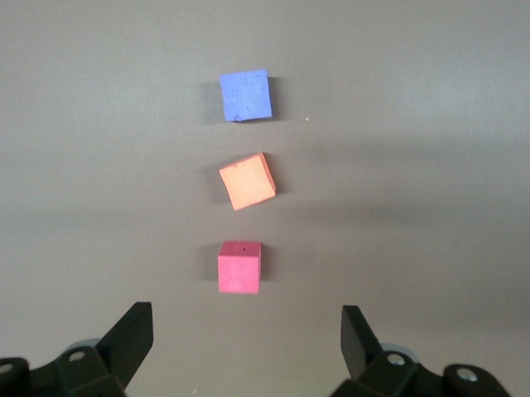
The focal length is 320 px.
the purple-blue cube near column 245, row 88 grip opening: 2.3 inches
